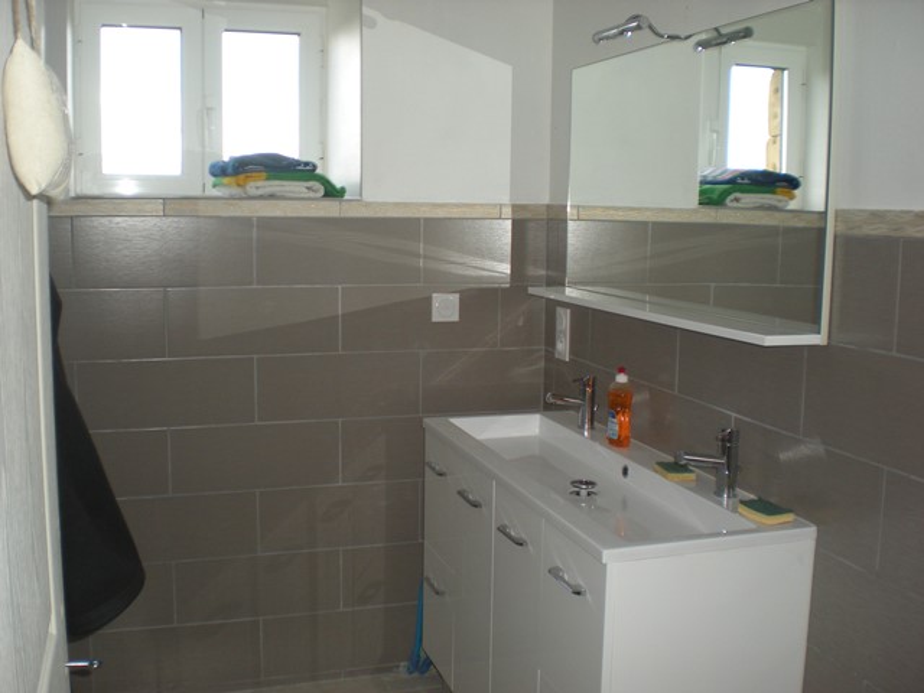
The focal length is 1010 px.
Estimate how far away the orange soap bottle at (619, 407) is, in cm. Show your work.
Edges: (621, 367), (618, 448)
Physical size ≈ 21.1 cm
Size in pixels = √((621 - 618)² + (448 - 367)²) = 81 px
Depth = focal length · physical size / size in pixels = 1010 · 21.1 / 81 = 263.1 cm
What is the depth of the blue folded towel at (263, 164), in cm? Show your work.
Edges: (208, 167), (314, 162)
Physical size ≈ 31.2 cm
Size in pixels = √((314 - 208)² + (167 - 162)²) = 106 px
Depth = focal length · physical size / size in pixels = 1010 · 31.2 / 106 = 297.3 cm
